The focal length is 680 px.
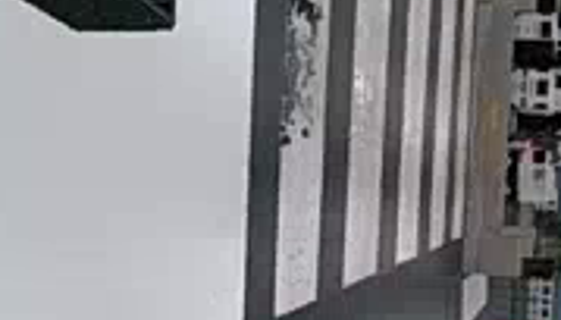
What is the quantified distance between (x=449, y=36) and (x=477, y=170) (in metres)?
1.90

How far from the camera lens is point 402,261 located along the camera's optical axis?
4.12m

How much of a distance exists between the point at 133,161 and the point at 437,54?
4.46m

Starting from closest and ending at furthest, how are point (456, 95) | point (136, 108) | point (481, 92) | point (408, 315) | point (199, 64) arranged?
point (136, 108) → point (199, 64) → point (408, 315) → point (456, 95) → point (481, 92)

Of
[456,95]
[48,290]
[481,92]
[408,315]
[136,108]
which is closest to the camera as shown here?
[48,290]

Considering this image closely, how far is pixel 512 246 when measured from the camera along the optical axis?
20.679ft

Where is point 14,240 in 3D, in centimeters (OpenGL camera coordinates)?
(-12.9, -4.1, -37.4)

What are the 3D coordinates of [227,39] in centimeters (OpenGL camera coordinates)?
(-3.8, 9.3, -56.1)

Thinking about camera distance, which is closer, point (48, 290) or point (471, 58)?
point (48, 290)

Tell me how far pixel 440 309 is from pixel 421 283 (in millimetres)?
756

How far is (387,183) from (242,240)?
320.1 centimetres

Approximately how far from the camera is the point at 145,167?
470mm

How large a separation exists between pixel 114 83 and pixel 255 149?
6.029 ft

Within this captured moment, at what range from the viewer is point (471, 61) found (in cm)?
601.7

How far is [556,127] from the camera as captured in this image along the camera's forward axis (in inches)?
377.42

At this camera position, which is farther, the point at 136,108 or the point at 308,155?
the point at 308,155

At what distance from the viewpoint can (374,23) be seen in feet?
11.05

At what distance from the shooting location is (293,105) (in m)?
2.54

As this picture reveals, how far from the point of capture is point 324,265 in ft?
9.52

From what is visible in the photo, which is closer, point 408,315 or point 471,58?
point 408,315

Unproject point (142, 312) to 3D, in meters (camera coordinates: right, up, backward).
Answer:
(-0.087, -0.100, -0.469)

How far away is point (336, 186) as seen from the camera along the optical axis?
9.831ft

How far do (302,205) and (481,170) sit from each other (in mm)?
4337
